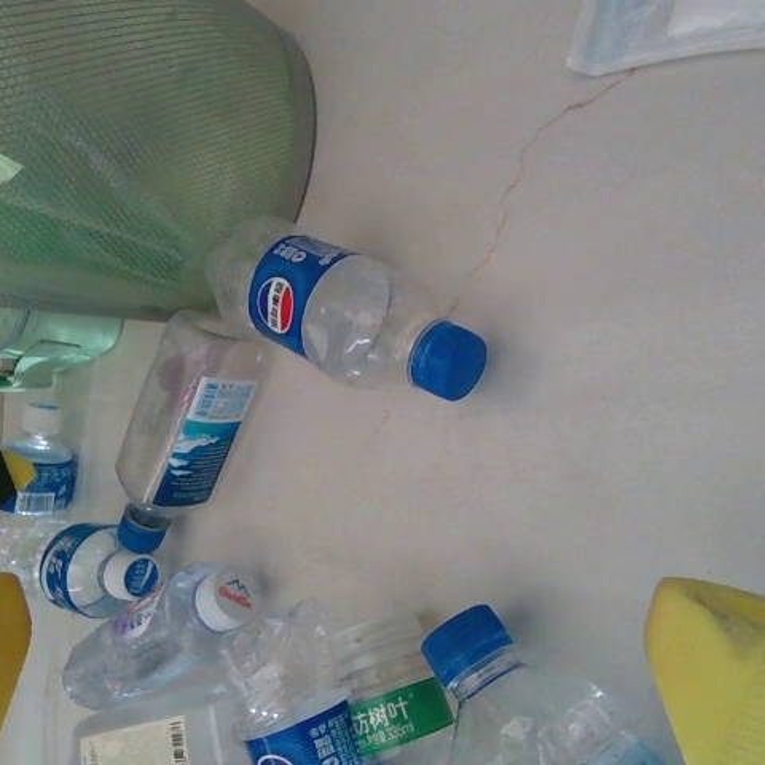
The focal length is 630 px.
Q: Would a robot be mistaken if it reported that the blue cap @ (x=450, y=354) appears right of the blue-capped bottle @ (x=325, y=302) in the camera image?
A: No.
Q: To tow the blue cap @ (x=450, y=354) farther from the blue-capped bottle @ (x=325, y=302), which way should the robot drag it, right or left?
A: Right.
